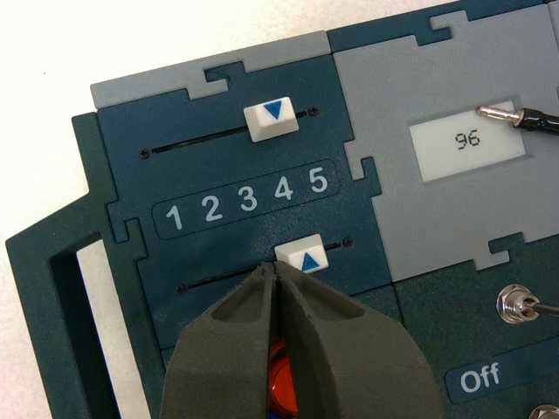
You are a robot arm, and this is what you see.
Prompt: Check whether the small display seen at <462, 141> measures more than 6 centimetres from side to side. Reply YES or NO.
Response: NO

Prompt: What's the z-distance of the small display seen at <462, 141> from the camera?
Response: I'd estimate 0.162 metres.

